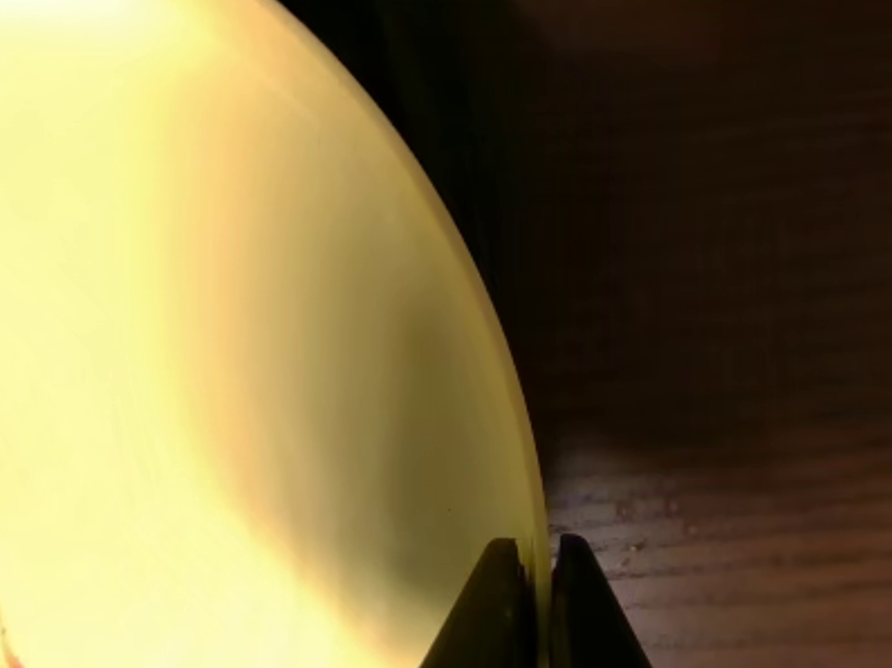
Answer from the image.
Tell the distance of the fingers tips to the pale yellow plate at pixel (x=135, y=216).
about 7.9 centimeters

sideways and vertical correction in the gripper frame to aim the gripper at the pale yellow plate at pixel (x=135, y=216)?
left 5.8 centimeters and up 4.3 centimeters

